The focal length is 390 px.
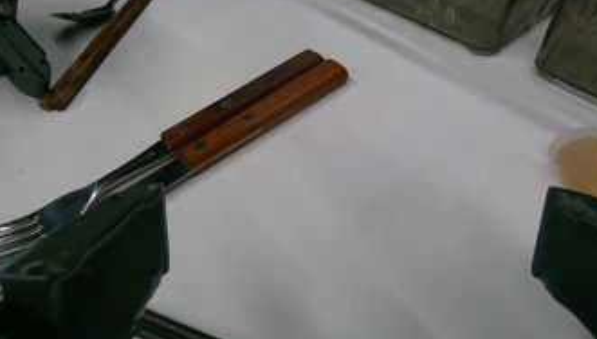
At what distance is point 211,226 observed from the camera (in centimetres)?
16.9

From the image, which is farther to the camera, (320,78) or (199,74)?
(199,74)

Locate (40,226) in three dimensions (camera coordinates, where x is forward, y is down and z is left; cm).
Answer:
(17.4, 2.5, 11.3)

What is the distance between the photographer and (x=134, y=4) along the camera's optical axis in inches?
12.32

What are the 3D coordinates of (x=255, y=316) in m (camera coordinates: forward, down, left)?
(0.141, 0.053, 0.015)

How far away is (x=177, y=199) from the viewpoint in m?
0.18

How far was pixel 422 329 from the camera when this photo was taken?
13.0cm

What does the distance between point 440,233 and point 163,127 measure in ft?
0.50

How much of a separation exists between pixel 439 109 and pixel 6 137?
0.789 feet

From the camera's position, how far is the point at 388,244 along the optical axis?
0.496ft

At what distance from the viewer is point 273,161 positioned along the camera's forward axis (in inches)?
7.39

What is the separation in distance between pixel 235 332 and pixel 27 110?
0.20 metres

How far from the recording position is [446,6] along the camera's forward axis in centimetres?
21.8

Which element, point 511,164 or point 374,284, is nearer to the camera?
point 374,284

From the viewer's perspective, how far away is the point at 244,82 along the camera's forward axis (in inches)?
9.09

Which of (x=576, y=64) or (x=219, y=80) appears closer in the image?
(x=576, y=64)

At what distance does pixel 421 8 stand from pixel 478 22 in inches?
1.52

